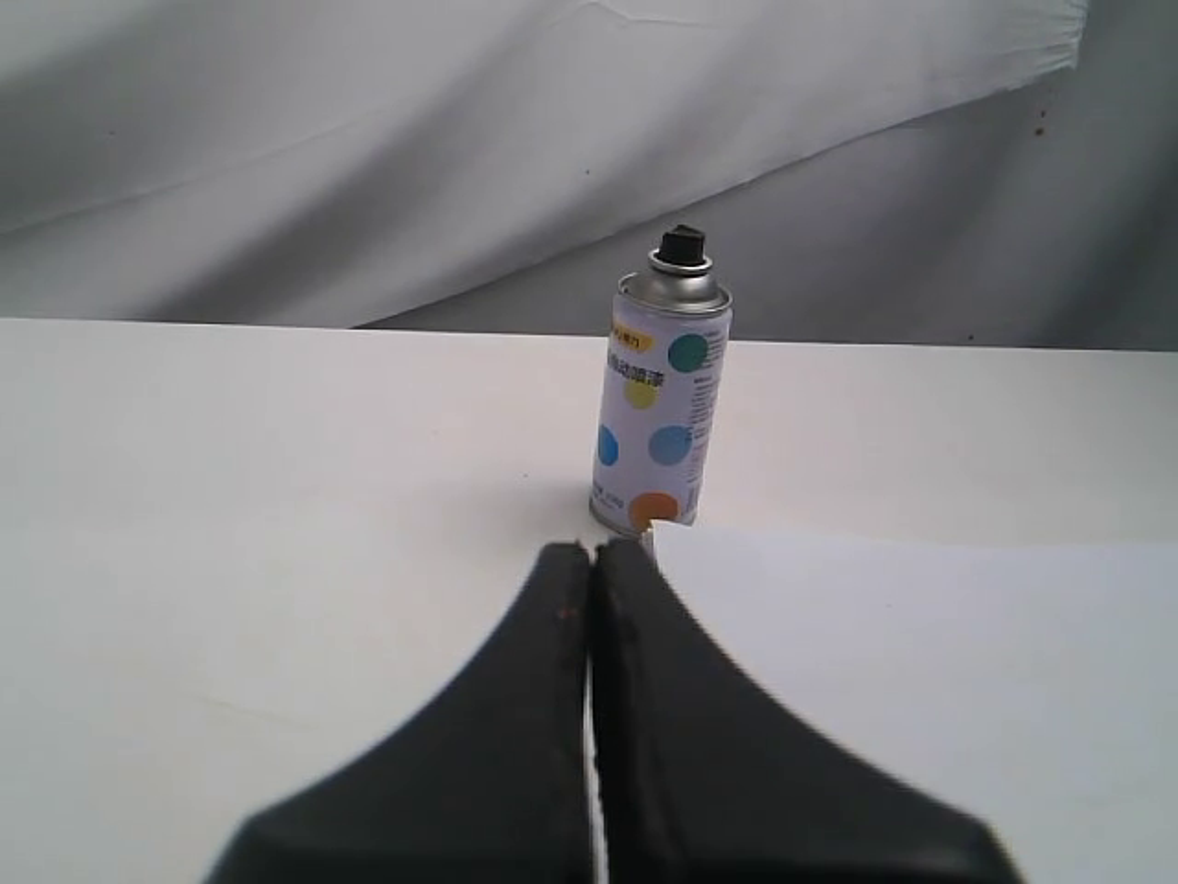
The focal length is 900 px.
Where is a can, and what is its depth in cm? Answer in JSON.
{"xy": [661, 415], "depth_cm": 44.0}
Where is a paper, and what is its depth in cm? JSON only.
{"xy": [921, 665], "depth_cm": 40.7}
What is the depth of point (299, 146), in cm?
84.6
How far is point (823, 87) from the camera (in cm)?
94.5
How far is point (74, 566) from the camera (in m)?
0.421
